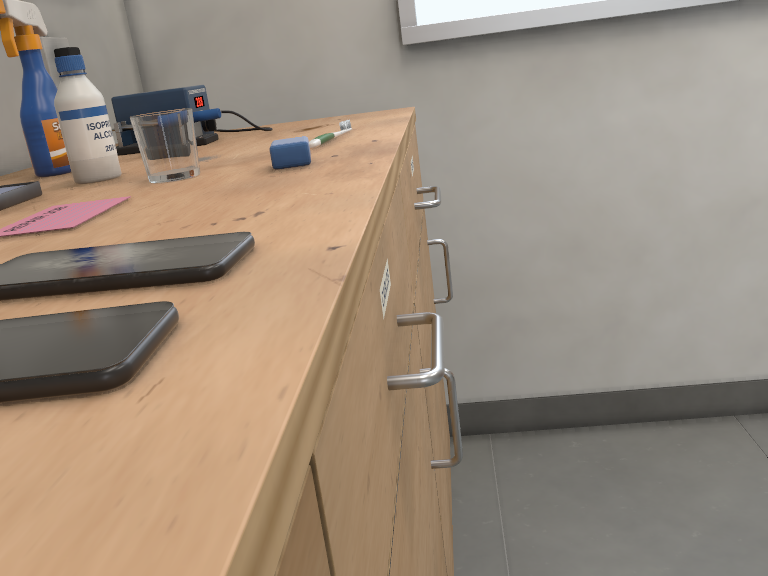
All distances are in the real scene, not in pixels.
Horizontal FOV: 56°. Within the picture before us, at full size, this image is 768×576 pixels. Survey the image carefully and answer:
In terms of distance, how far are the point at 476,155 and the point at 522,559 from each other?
861mm

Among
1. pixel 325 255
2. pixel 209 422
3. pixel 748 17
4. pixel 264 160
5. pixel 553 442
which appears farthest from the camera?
pixel 553 442

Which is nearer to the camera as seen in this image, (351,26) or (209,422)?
(209,422)

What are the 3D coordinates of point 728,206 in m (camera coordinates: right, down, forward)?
(0.779, -0.184, 1.631)

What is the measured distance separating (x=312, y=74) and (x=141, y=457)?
1.50 metres

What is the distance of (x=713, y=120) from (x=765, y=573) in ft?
3.03

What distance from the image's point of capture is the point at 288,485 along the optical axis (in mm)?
205

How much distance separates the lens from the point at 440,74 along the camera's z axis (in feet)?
5.20

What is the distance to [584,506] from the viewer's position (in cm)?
151.6

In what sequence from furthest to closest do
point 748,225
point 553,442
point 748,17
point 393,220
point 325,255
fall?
point 553,442, point 748,225, point 748,17, point 393,220, point 325,255

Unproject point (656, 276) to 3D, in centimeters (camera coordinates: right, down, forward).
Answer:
(64.0, -2.7, 169.3)

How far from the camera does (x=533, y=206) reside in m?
1.66

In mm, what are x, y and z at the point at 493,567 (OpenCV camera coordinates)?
(209, 533, 1375)

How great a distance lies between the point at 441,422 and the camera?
4.049 ft

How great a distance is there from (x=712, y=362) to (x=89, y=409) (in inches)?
69.47

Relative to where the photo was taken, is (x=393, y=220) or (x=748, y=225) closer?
(x=393, y=220)

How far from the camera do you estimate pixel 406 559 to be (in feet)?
1.64

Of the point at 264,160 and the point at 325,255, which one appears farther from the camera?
the point at 264,160

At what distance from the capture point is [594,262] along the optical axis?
1.69m

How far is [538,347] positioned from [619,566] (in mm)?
574

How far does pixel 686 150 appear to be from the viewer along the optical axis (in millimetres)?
1599

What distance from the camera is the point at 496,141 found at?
5.321 feet

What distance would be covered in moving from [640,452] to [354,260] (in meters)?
1.50
